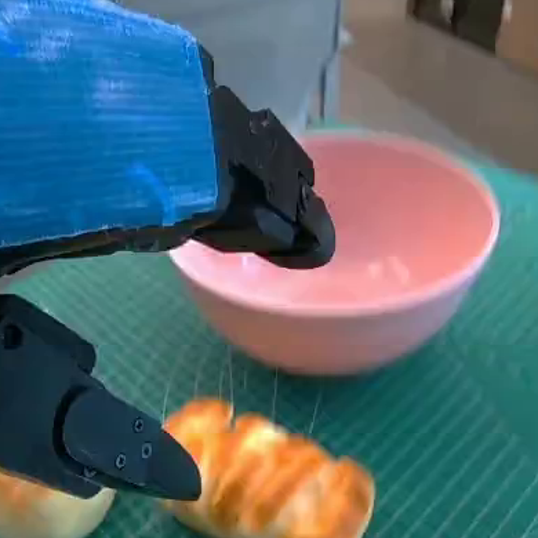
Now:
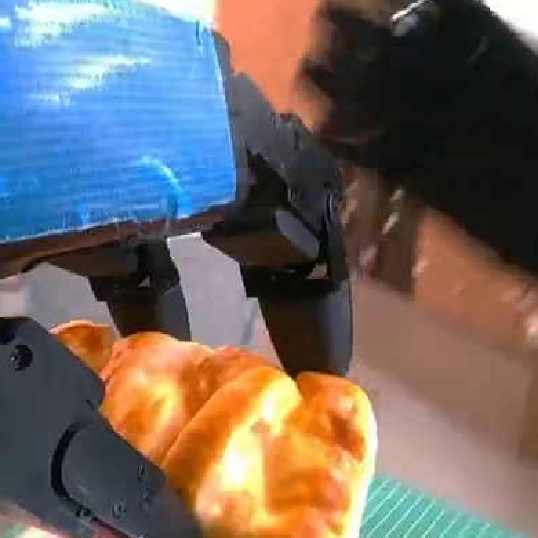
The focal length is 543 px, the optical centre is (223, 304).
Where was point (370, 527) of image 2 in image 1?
hidden
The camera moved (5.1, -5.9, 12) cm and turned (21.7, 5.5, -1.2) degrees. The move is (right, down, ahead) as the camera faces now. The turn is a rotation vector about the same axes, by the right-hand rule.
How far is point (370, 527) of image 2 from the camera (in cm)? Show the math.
Match in image 1: hidden, so can't triangulate
Depth by eye ≈ 39.9 cm
